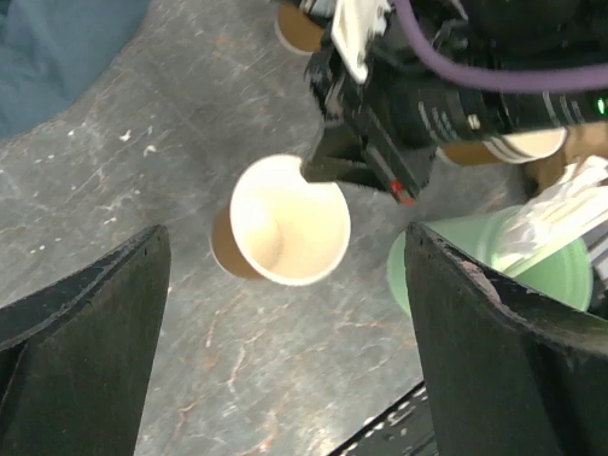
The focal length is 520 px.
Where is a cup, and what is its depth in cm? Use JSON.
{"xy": [281, 228], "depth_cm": 37.2}
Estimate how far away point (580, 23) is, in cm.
18.7
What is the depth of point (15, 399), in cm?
6.5
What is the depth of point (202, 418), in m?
0.453
